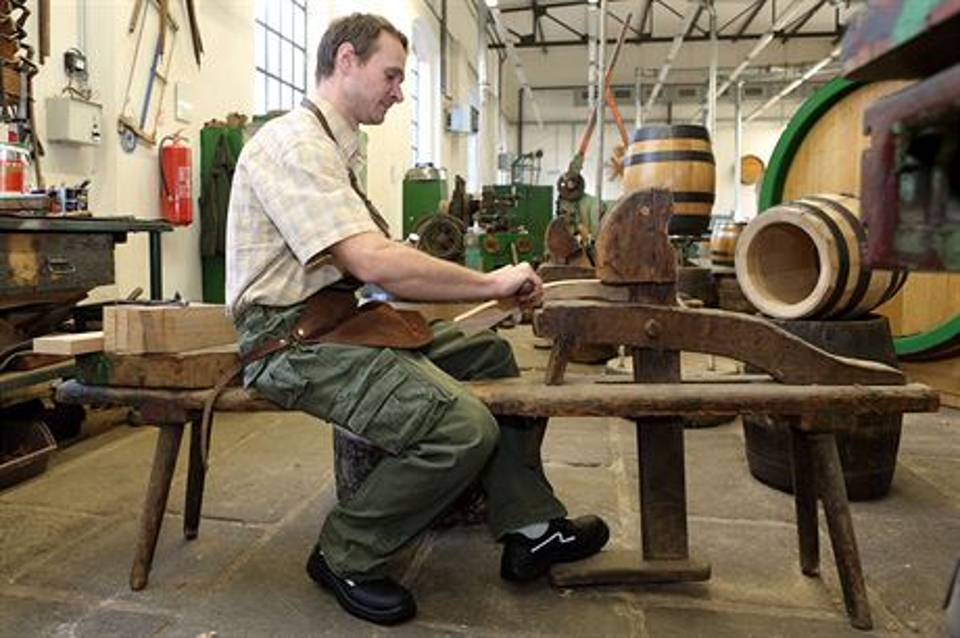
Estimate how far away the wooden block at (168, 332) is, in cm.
191.4
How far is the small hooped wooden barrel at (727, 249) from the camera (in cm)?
529.7
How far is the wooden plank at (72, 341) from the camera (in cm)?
188.6
